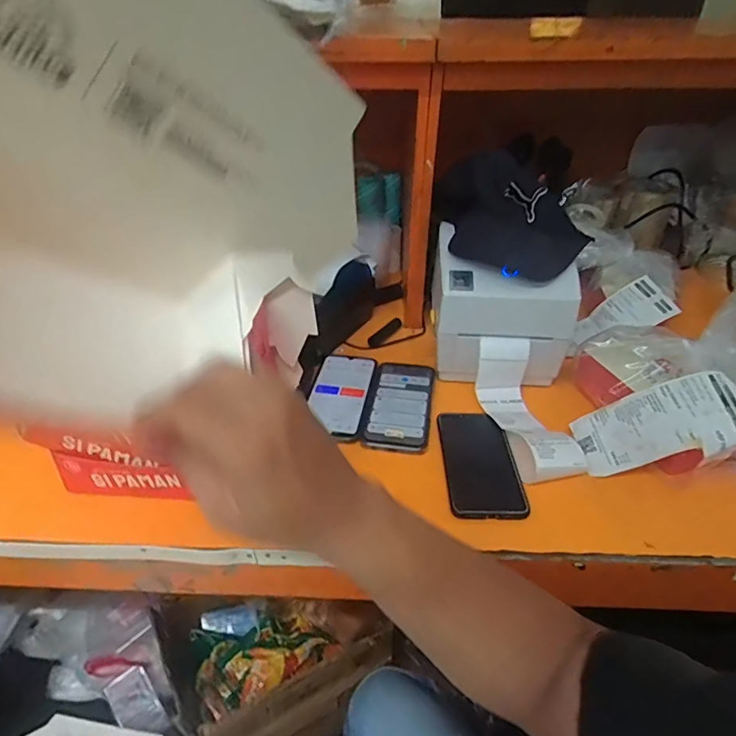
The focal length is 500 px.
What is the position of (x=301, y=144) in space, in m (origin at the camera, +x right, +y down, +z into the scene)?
(-0.037, -0.123, 0.273)

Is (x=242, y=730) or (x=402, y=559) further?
(x=242, y=730)

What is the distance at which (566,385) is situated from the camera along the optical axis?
67.7 cm

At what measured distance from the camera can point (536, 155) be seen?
1.021m

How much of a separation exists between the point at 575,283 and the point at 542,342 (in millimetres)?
82

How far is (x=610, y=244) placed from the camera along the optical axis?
837 millimetres

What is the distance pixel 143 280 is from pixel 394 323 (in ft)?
1.758

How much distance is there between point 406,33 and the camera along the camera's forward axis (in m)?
0.911

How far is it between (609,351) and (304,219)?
0.476 m

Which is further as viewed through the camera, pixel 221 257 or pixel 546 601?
pixel 546 601

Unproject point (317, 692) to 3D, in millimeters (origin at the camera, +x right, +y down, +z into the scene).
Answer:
(-84, 542, 829)

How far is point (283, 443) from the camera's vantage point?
0.792ft

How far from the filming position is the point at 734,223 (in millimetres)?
938

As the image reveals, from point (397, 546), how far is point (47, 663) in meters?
1.185

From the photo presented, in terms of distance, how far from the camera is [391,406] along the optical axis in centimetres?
64.2

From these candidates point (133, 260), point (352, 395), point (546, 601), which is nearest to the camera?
point (133, 260)

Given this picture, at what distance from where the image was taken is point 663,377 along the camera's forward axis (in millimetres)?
593

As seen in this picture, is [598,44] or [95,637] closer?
[598,44]

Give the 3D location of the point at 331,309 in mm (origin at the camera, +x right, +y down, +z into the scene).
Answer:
(-56, -89, 749)

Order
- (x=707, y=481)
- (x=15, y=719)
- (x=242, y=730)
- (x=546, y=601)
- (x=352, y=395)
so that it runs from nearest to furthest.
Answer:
1. (x=546, y=601)
2. (x=707, y=481)
3. (x=352, y=395)
4. (x=242, y=730)
5. (x=15, y=719)

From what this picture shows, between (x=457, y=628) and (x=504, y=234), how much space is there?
509 mm

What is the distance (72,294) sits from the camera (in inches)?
12.06

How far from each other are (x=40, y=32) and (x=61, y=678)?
1225mm
